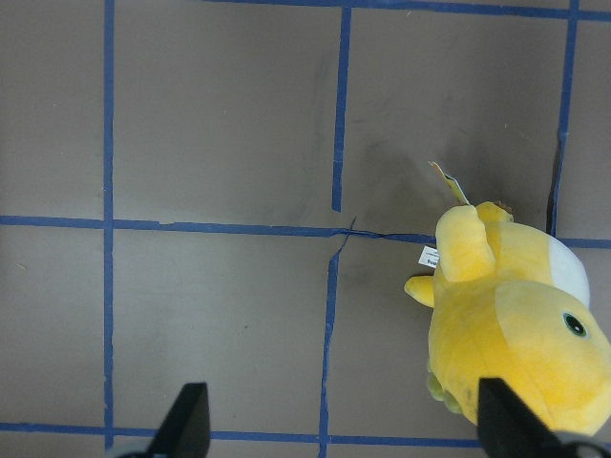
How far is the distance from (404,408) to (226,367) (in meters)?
0.204

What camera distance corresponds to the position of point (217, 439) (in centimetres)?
49.8

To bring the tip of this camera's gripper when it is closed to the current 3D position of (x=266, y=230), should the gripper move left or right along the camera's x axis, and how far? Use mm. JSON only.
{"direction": "left", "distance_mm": 55}

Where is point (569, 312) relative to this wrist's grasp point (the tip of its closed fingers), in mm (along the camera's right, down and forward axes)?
(155, -6, 120)

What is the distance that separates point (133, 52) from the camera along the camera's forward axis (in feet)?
1.479

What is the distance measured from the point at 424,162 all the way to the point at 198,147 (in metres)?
0.237

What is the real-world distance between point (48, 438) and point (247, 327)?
0.855 feet

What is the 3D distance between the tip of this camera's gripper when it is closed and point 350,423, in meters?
0.374

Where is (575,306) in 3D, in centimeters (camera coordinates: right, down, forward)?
(17.5, 5.0, 28.8)

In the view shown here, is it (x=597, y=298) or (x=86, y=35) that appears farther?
(x=597, y=298)

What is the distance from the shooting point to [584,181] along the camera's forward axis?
470 mm

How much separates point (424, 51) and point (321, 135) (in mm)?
136

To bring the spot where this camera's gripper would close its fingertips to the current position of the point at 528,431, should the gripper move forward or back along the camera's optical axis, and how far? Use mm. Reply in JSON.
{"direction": "back", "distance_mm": 49}

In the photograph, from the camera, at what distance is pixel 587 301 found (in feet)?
1.132

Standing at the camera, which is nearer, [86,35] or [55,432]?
[86,35]

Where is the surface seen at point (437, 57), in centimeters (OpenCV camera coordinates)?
(13.4, -17.8, 45.5)

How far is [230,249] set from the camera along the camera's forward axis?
1.557ft

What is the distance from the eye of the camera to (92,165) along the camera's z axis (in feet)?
1.520

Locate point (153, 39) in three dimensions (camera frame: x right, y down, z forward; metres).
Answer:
(-0.156, -0.194, 0.450)

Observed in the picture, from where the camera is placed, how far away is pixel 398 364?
49.0 cm

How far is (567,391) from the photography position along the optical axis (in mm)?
258

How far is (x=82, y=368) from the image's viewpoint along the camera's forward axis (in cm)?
48.7

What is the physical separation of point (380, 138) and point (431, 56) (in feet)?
0.319

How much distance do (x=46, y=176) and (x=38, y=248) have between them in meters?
0.078

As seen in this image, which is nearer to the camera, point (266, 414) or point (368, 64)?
point (368, 64)
